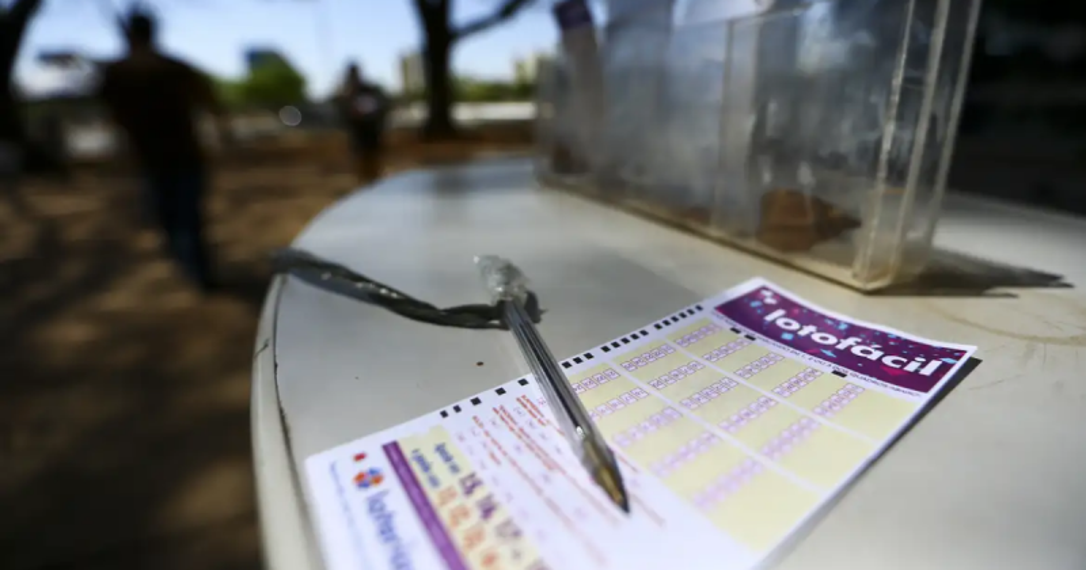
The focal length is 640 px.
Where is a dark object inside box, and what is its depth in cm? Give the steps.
Position in the image: (800, 221)
Endpoints: (762, 219), (858, 224)
Size in the image = sqrt((858 - 762)^2 + (224 - 219)^2) = 96 px
Real size: about 5.6 cm
Depth = focal length * real size / size in the image = 640 * 5.6 / 96 = 37.3 cm
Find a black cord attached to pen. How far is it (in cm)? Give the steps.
Position in the image: (391, 295)
Endpoints: (272, 262), (538, 322)
Size in the image = sqrt((538 - 272)^2 + (322 - 262)^2) = 273 px
Real size: about 14.1 cm
Depth = focal length * real size / size in the image = 640 * 14.1 / 273 = 33.1 cm
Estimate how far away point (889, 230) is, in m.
0.333
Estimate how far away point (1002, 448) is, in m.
0.213
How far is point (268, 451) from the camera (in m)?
0.213
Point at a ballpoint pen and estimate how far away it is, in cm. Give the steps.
Position in the image: (551, 377)
Endpoints: (486, 255), (625, 510)
Size in the image = sqrt((625 - 486)^2 + (510 - 255)^2) = 290 px
Real size: about 10.8 cm
Depth = focal length * real size / size in the image = 640 * 10.8 / 290 = 23.8 cm
